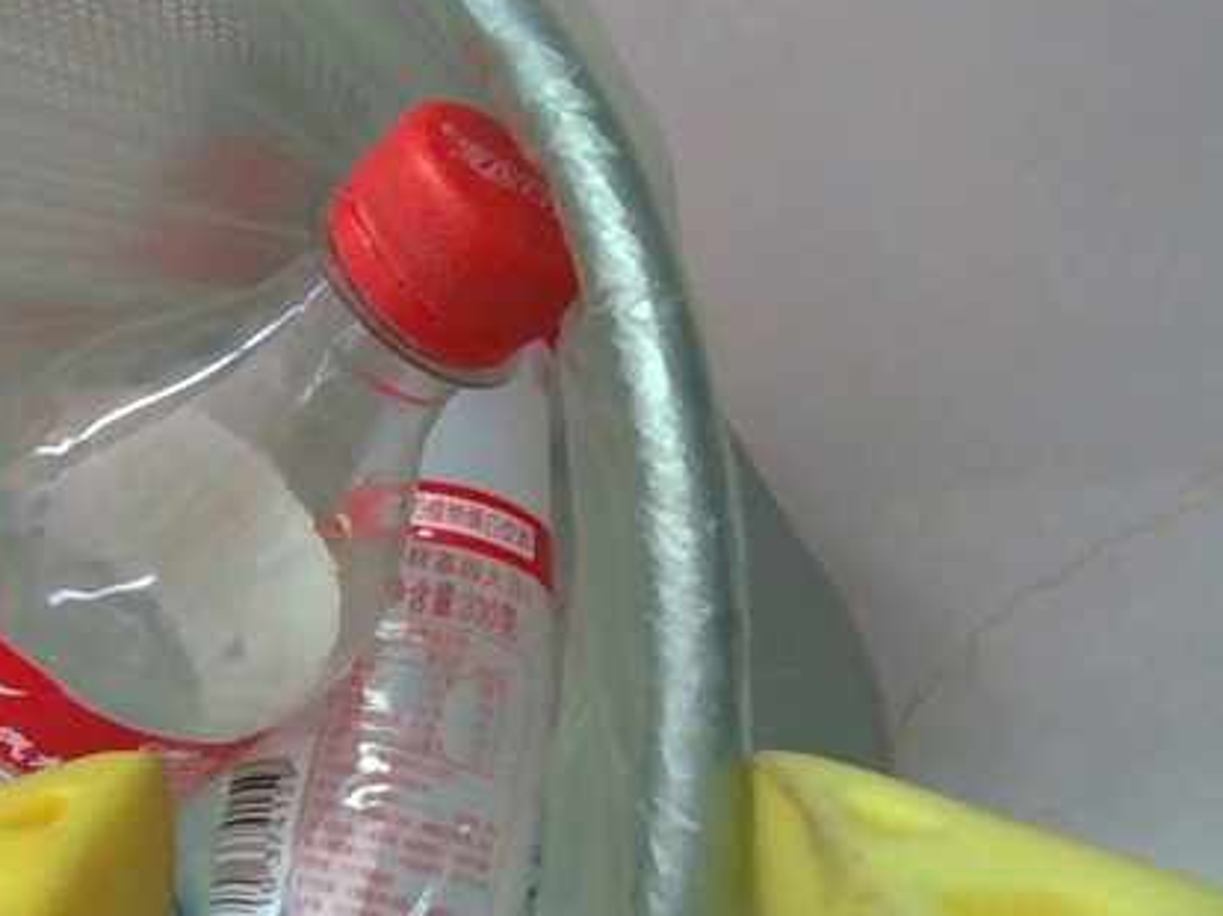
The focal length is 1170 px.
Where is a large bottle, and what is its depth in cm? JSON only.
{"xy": [160, 565], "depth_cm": 15.3}
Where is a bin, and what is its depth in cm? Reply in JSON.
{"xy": [48, 93], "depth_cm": 22.9}
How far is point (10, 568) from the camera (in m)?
0.16
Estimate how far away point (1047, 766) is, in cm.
31.5
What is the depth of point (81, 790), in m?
0.08
